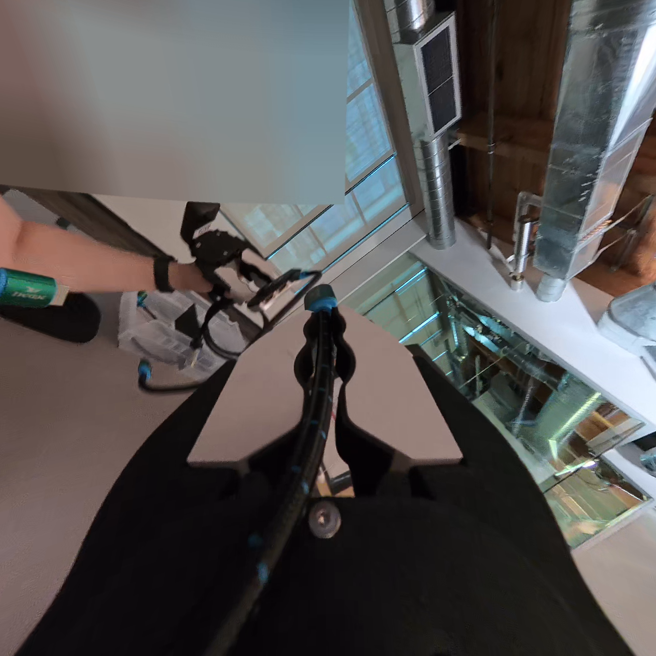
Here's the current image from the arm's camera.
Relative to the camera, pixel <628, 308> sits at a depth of 2.07 m.
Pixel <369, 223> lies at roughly 3.81 m from the camera.
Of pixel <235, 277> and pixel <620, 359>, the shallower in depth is pixel <235, 277>.
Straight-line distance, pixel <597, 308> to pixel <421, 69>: 2.52 m.
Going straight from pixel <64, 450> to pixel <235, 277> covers 0.31 m.
